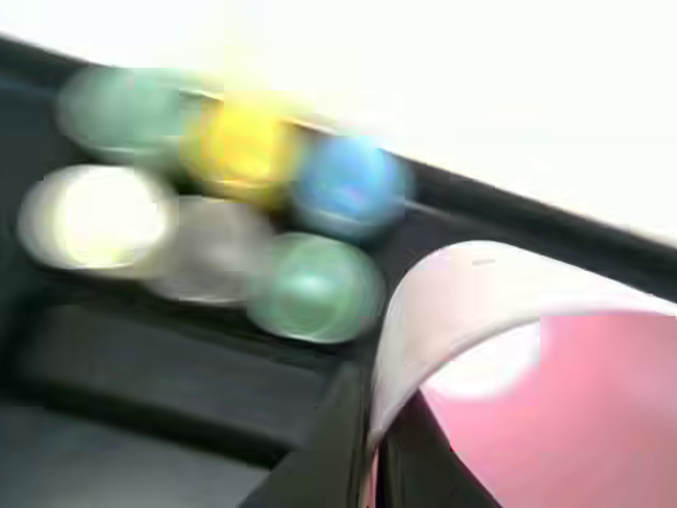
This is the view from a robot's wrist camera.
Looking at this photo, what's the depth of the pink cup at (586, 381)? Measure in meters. 0.127
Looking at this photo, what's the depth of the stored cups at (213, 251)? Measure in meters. 0.325
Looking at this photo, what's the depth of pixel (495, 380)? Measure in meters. 0.143
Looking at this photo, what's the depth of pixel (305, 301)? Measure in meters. 0.328
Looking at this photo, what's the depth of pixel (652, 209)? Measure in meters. 0.363
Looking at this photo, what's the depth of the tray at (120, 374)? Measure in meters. 0.364
